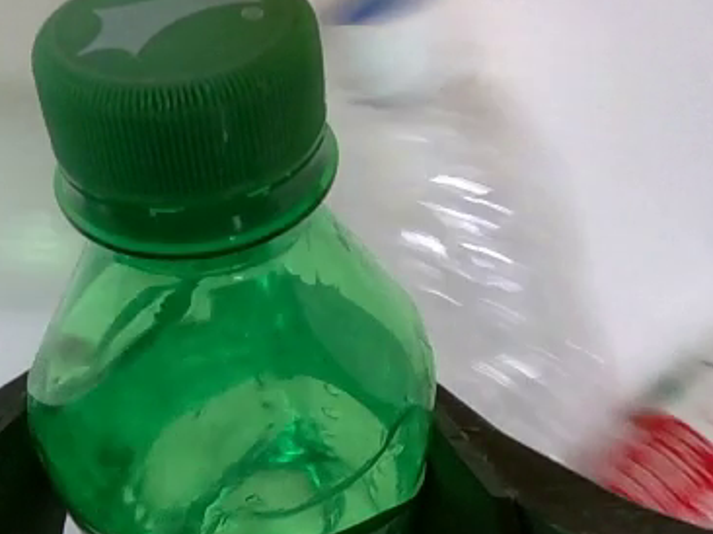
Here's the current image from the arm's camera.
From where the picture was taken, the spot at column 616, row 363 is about 0.390 m away.
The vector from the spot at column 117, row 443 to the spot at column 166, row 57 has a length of 0.049 m.
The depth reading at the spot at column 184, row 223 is 0.085 m.
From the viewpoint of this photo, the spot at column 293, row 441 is 0.098 m away.
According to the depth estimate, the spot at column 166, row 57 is 0.081 m from the camera.
